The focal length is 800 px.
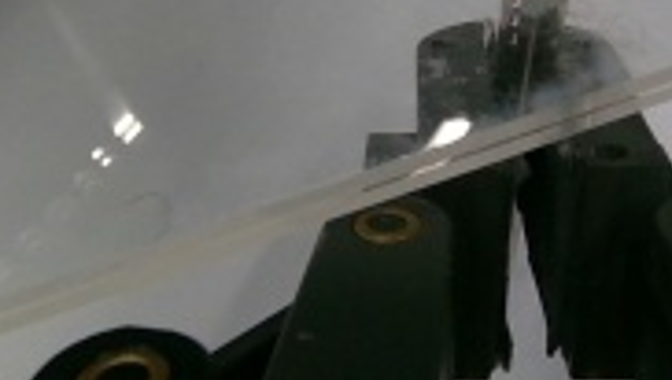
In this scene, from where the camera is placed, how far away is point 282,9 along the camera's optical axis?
0.459 feet

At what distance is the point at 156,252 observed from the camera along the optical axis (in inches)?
4.75

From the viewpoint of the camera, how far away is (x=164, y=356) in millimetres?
67

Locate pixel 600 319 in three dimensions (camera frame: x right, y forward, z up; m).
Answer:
(0.028, 0.083, -0.014)

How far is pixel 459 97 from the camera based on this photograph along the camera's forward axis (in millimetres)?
89

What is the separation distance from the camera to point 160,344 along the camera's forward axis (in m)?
0.068

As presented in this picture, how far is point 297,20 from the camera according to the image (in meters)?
0.138

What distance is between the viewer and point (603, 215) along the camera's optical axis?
0.081m

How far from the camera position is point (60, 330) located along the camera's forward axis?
0.118m

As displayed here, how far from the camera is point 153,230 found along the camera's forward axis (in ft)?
0.401

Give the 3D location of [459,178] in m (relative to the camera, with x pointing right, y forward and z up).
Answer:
(0.014, 0.086, 0.001)
